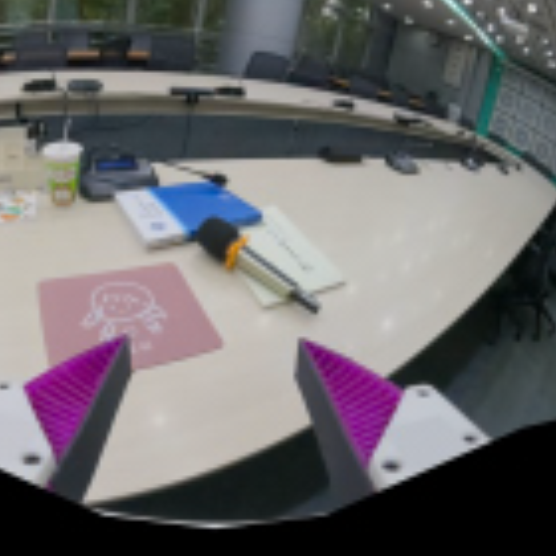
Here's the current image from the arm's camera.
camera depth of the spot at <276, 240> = 30.7 in
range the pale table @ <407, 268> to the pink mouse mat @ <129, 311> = 26.2 in
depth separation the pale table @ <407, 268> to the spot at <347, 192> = 11.3 in
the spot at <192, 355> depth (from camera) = 19.5 in
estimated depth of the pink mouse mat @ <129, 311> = 20.4 in
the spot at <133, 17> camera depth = 152.7 in
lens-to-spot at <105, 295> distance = 20.6 in
